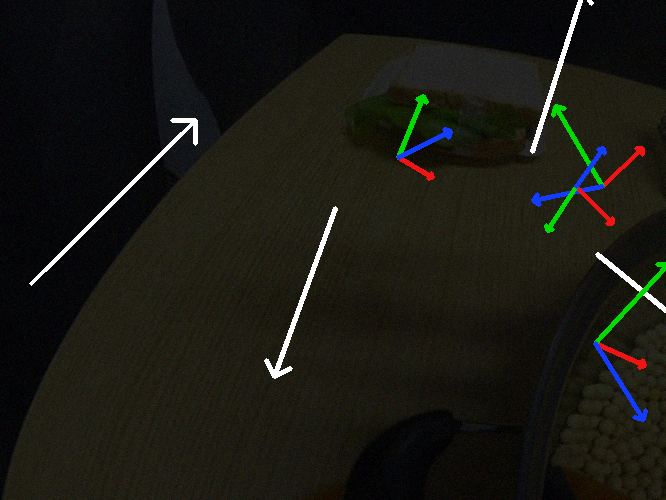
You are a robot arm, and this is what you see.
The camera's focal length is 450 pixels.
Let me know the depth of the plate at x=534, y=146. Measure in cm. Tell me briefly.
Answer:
Looks like 27.3 cm.
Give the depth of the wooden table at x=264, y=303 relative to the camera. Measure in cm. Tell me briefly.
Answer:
21.7 cm.
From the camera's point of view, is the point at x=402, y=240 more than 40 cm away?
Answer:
No.
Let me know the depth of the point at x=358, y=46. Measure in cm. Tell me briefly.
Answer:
Roughly 46.6 cm.
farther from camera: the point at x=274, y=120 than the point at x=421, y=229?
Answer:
Yes.
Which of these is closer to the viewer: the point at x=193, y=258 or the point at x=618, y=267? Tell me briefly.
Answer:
That's the point at x=618, y=267.
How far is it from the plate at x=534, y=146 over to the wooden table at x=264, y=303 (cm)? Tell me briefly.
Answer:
About 21.1 cm.
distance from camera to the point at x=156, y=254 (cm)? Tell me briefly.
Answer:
25.1 cm.
